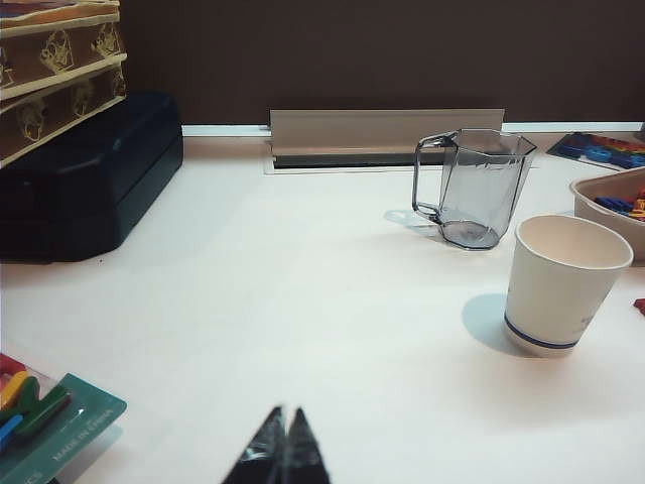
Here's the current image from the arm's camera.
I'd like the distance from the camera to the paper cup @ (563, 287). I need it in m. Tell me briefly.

Seen from the camera, the paper cup @ (563, 287) lies at a depth of 0.295 m.

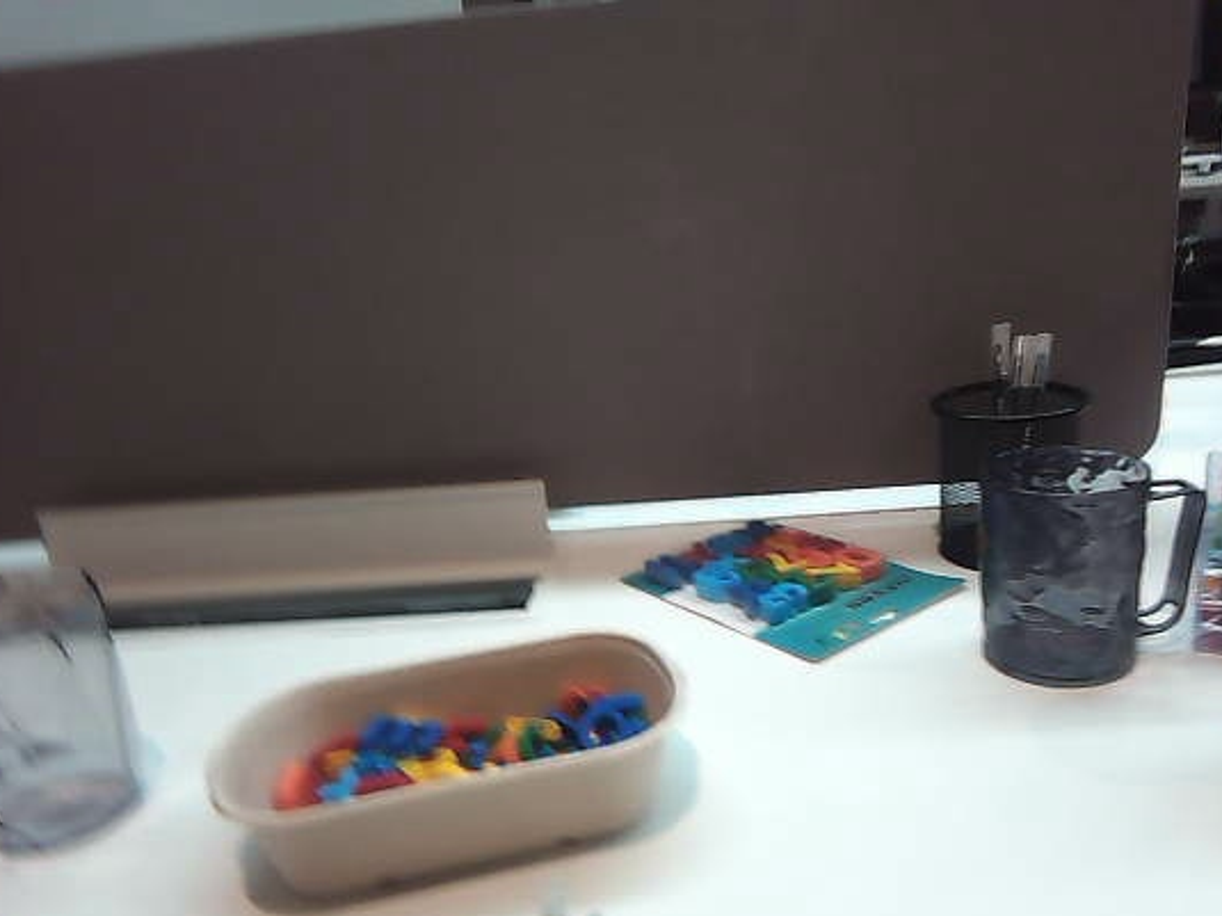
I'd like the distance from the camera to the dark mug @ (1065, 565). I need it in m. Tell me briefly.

Seen from the camera, the dark mug @ (1065, 565) lies at a depth of 0.477 m.

